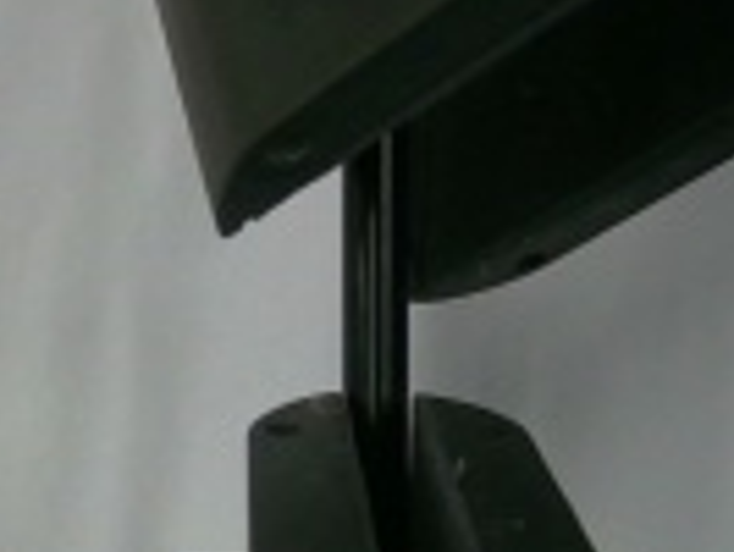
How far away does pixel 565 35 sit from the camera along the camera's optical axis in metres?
0.11

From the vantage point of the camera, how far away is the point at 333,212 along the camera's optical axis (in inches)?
6.56

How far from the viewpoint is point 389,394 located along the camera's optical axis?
0.305ft

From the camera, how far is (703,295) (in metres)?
0.17

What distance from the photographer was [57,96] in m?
0.17

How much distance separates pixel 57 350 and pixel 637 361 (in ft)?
0.26

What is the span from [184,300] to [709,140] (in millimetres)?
78

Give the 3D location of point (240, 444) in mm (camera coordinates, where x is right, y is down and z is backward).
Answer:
(-17, 23, -160)

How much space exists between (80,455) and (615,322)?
0.247 feet

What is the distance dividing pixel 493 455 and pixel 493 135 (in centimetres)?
3.6

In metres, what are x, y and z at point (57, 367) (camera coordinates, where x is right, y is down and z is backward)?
(-0.042, 0.012, -0.159)

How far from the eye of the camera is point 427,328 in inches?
6.49

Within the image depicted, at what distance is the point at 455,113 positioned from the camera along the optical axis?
11.6cm

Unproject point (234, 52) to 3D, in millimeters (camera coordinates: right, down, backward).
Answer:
(-10, -16, -89)

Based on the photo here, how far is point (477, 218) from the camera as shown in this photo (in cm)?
11.6

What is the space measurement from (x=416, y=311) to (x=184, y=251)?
1.28 inches

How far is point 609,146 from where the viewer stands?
0.363 feet
